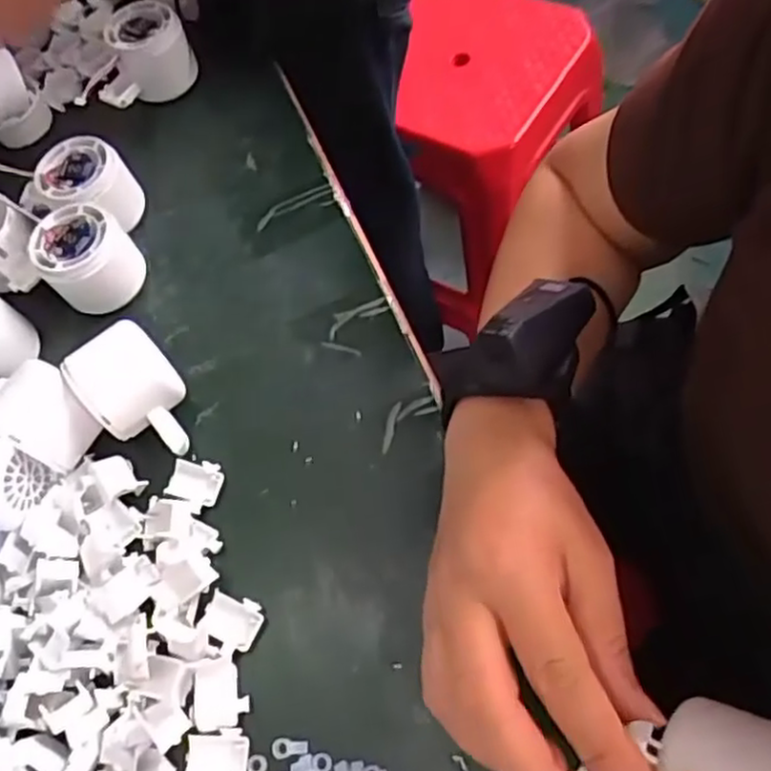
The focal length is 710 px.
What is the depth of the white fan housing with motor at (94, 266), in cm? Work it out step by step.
Endpoints: (51, 212), (125, 306)
Actual span ≈ 7.9 cm
Apparent span = √((125 - 51)² + (306 - 212)²) = 120 px
Distance = focal length · actual span / apparent span = 710 · 7.9 / 120 = 46.7 cm
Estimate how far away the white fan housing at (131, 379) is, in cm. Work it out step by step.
Endpoints: (94, 337), (182, 455)
Actual span ≈ 8.7 cm
Apparent span = √((182 - 94)² + (455 - 337)²) = 147 px
Distance = focal length · actual span / apparent span = 710 · 8.7 / 147 = 42.0 cm
